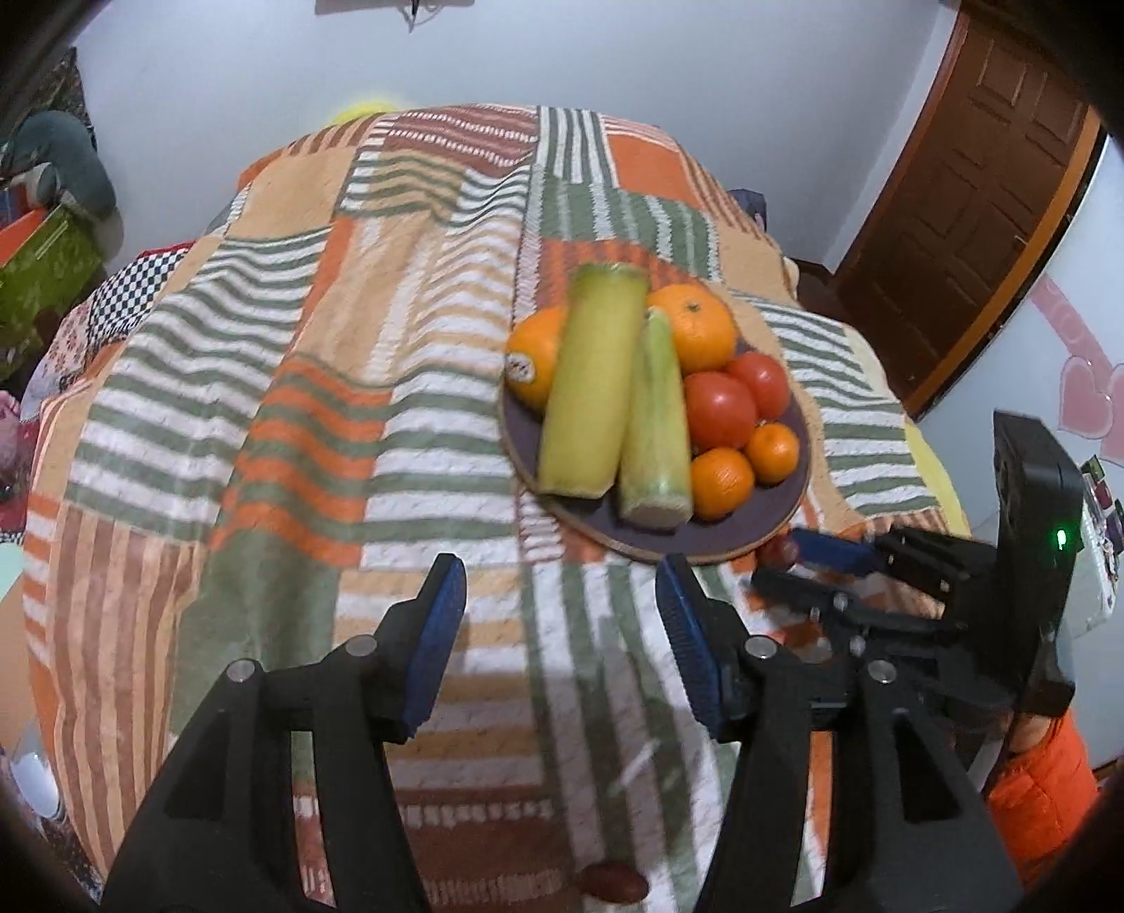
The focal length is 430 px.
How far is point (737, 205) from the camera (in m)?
0.523
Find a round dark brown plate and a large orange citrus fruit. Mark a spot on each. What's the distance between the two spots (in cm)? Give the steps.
Round dark brown plate: pixel (708, 543), depth ≈ 20.0 cm
Large orange citrus fruit: pixel (532, 343), depth ≈ 21.3 cm
Gap across the image ≈ 13.2 cm
Depth gap = 21.3 - 20.0 = 1.3 cm
Distance = sqrt(gap across the image^2 + depth gap^2) = sqrt(13.2^2 + 1.3^2) = 13.3 cm
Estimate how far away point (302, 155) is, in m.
0.310
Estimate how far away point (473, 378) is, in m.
0.237
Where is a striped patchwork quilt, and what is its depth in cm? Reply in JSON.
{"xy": [259, 470], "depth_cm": 16.3}
